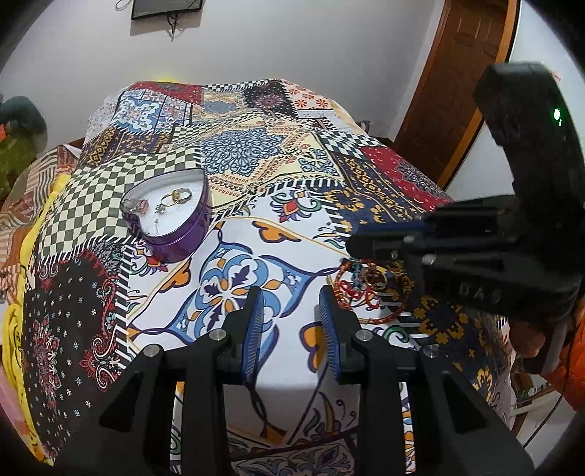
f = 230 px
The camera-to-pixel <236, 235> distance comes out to 18.1 centimetres.
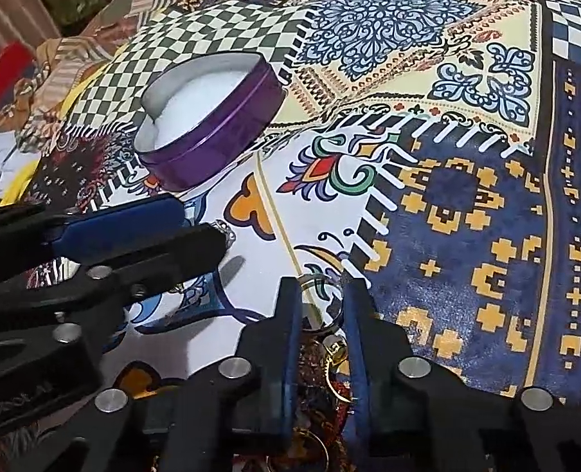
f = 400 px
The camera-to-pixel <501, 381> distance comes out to 9.8 centimetres.
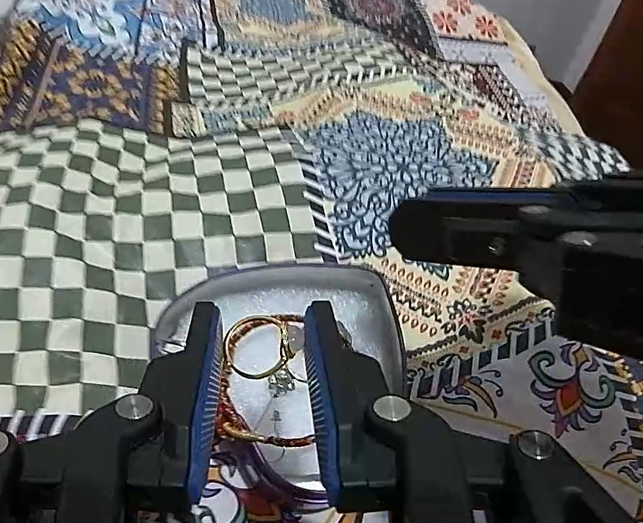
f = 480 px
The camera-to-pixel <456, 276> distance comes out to 24.6 centimetres.
